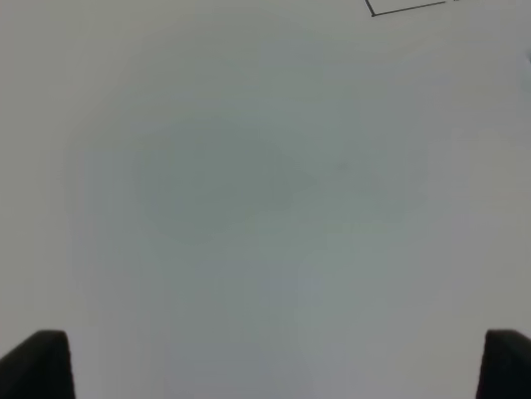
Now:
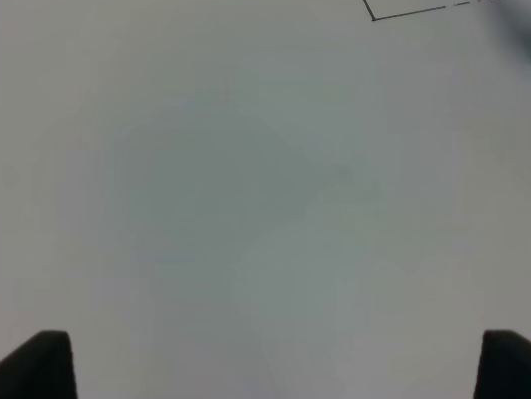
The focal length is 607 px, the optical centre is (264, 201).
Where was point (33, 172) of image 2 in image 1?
[35, 166]
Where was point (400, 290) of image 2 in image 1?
[399, 284]
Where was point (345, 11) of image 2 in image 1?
[345, 7]
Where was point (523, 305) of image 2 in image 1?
[521, 298]
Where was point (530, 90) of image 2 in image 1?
[528, 86]
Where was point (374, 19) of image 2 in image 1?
[374, 15]
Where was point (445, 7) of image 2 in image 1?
[444, 3]
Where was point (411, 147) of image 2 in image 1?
[410, 142]
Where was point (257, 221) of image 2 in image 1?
[257, 215]
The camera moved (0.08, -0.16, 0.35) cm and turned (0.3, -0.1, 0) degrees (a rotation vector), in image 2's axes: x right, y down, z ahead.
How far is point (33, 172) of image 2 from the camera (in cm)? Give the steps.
Match in image 1: (35, 166)
Lens distortion: small
Without the rotation = (35, 166) rotated by (-0.3, 0.1, 0) degrees = (36, 169)
Shift in x = 36 − 33 = 3 px, too small to triangulate
Depth by eye ≈ 43.9 cm
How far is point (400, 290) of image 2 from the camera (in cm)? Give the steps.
Match in image 1: (399, 284)
Lens distortion: small
Without the rotation = (399, 284) rotated by (-0.3, 0.1, 0) degrees = (400, 287)
Shift in y = 287 − 290 = -3 px, too small to triangulate
Depth by eye ≈ 38.6 cm
